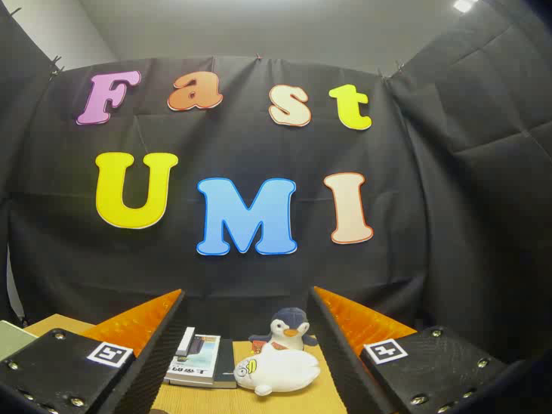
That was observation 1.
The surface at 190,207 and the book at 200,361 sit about 0.60 m from each other.
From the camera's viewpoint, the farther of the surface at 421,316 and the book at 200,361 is the surface at 421,316.
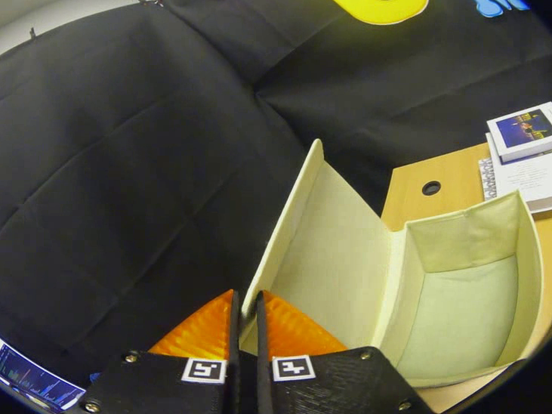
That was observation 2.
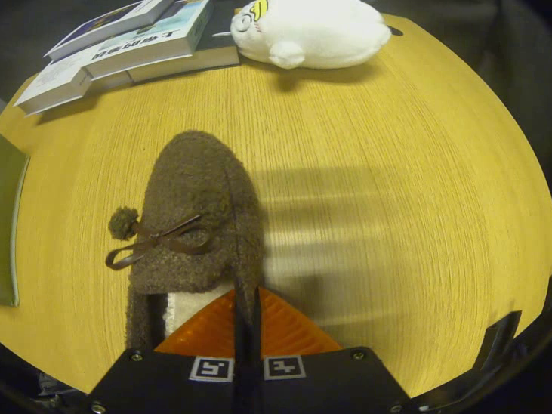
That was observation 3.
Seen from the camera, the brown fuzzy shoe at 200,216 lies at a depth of 0.14 m.
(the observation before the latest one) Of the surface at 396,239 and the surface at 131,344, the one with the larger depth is the surface at 131,344.
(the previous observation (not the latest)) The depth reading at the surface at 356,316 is 0.23 m.
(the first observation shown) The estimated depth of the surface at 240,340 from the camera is 0.81 m.
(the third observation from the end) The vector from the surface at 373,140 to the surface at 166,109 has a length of 0.92 m.
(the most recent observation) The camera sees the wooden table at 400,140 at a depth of 0.23 m.
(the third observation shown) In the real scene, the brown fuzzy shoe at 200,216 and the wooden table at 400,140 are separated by 0.22 m, point to point.
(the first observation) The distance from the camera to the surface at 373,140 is 1.02 m.
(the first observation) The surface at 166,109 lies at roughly 0.91 m from the camera.
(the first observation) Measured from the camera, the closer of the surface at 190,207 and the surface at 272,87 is the surface at 190,207.
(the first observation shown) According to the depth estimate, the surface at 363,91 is 1.09 m from the camera.
